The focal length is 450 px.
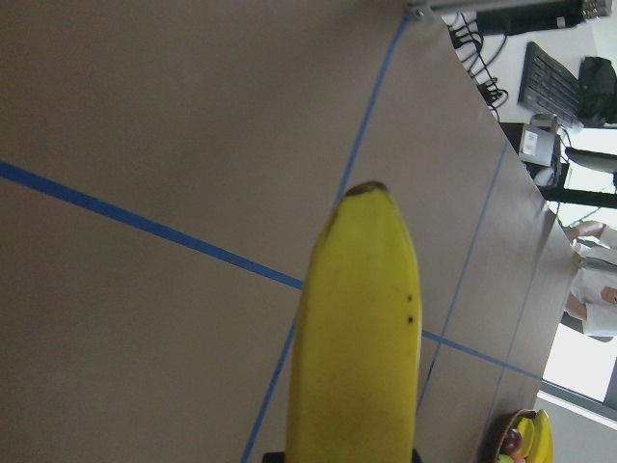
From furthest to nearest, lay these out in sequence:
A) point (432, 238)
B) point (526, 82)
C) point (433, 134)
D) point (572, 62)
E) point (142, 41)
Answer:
point (572, 62)
point (526, 82)
point (432, 238)
point (433, 134)
point (142, 41)

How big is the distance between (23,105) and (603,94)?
1.627m

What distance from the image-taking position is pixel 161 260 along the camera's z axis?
1.257 feet

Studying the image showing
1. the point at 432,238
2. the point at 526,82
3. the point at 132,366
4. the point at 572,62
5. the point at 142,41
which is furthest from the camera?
the point at 572,62

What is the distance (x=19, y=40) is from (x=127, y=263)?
0.171 metres

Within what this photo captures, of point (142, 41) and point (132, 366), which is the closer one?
point (142, 41)

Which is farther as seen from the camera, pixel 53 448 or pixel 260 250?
pixel 260 250

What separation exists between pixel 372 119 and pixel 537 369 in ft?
3.683

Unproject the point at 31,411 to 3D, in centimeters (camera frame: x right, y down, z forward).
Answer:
(-20.7, 13.3, 33.2)

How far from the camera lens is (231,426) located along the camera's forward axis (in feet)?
1.584

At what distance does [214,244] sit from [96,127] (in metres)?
0.144

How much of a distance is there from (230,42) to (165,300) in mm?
232

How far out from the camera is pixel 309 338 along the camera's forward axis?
133 mm

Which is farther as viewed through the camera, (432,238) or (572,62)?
(572,62)

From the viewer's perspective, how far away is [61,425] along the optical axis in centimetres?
35.1

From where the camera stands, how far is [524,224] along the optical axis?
3.271 feet

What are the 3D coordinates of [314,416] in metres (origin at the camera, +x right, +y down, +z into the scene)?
(0.002, 0.053, 0.129)

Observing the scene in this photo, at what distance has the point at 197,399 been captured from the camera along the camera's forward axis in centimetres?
44.2

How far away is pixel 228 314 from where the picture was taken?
0.449 m

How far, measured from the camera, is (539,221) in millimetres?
1068

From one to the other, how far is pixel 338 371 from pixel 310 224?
0.382 m

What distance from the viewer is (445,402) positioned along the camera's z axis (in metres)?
0.885

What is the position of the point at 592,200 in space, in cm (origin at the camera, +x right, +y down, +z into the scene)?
(77.2, -9.0, 121.5)
